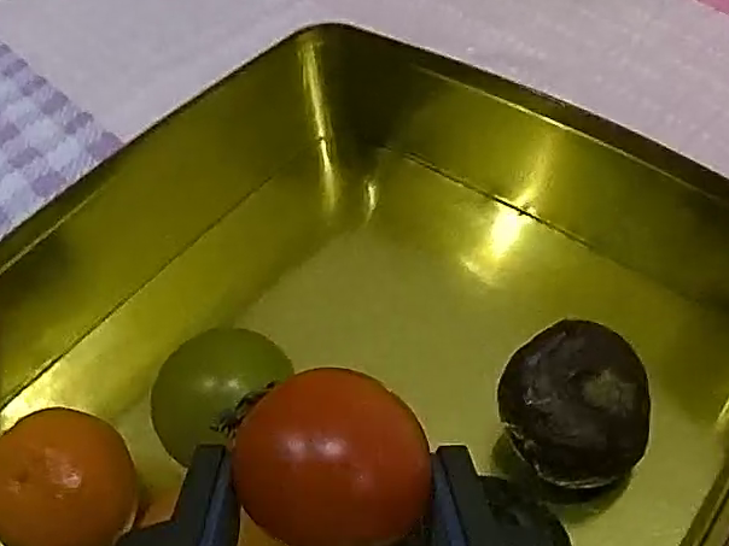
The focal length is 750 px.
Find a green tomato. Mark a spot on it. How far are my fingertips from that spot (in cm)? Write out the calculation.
Where the fingertips would meet: at (334, 479), depth ≈ 12.9 cm
Green tomato: at (202, 385), depth ≈ 16.8 cm
Ahead = object depth − fingertip depth = 16.8 − 12.9 = 3.9 cm
Right of the fingertips ≈ -3.0 cm
Down from the fingertips ≈ -1.1 cm
Straight-line distance = √(ahead² + right² + down²) = √(3.9² + (-3.0)² + (-1.1)²) = 5.0 cm
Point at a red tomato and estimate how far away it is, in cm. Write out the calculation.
Pixel: (330, 456)
Edges: (257, 404), (412, 529)
Size in the image = √((412 − 257)² + (529 − 404)²) = 199 px
Physical size ≈ 3.1 cm
Depth = focal length × physical size / size in the image = 750 × 3.1 / 199 = 11.7 cm
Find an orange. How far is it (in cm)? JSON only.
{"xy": [54, 477], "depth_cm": 15.4}
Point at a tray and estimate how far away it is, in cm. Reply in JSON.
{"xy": [363, 200], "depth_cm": 24.0}
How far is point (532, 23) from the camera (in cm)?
30.4
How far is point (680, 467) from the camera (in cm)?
16.9
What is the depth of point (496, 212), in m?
0.23
